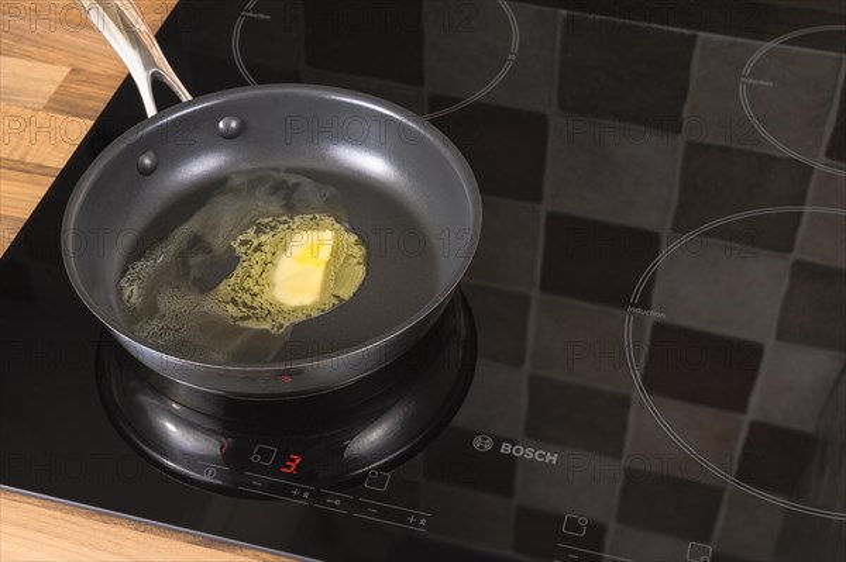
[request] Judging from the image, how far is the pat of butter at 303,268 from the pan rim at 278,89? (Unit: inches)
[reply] My estimate is 5 inches.
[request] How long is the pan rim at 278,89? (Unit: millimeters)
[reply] Around 235 millimeters, longest side.
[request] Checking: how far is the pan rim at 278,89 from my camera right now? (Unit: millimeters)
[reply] The depth is 981 millimeters.
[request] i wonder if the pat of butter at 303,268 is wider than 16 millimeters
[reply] Yep.
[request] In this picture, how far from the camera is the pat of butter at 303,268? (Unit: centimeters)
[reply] Looks like 93 centimeters.
